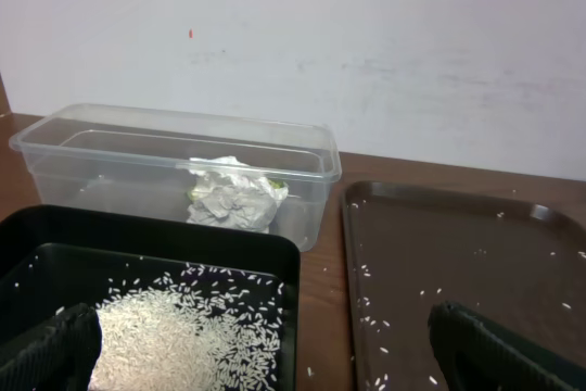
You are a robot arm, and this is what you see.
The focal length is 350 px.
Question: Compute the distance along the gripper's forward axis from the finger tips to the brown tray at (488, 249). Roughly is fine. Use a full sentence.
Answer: In the pointing direction, the distance still to close between the jaws and the brown tray at (488, 249) is 0.26 m.

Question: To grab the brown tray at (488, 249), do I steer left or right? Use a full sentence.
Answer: Relative to the gripper, the brown tray at (488, 249) is on the right.

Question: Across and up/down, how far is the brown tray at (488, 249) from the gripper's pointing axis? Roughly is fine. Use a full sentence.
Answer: The alignment correction needed for the brown tray at (488, 249) in the gripper frame is 0.26 m to the right and 0.16 m down.

